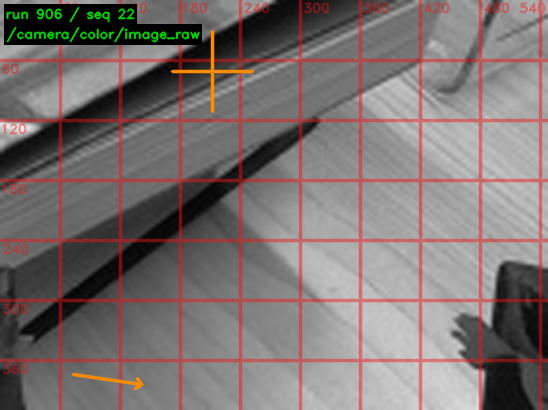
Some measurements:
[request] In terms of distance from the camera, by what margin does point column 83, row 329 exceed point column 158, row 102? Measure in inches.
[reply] 2.3
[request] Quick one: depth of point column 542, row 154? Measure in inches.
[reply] 9.7
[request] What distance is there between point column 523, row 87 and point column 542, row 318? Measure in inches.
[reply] 7.2
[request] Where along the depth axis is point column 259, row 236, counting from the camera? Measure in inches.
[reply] 8.3
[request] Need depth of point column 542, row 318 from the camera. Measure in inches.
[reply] 3.7
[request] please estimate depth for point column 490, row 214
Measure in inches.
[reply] 9.0
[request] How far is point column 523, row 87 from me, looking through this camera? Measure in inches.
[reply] 10.3
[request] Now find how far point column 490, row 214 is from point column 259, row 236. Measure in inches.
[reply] 2.5
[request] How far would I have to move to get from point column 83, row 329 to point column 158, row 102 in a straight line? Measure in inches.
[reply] 3.1
